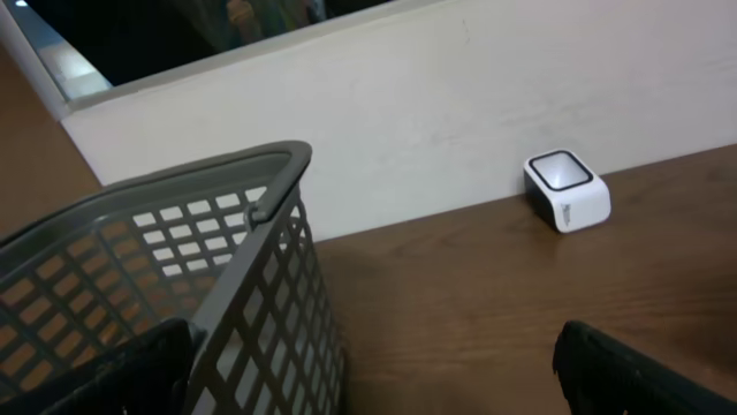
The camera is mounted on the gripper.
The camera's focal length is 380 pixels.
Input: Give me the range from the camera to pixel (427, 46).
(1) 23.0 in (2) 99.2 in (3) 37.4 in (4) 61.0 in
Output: 1
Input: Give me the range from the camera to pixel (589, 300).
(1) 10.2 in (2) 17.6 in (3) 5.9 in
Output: 2
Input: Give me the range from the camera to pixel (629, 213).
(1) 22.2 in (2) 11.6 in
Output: 1
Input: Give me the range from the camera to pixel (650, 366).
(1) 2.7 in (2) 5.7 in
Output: 1
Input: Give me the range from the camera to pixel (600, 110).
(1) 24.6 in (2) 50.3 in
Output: 1
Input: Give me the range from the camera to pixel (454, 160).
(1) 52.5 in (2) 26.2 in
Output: 2
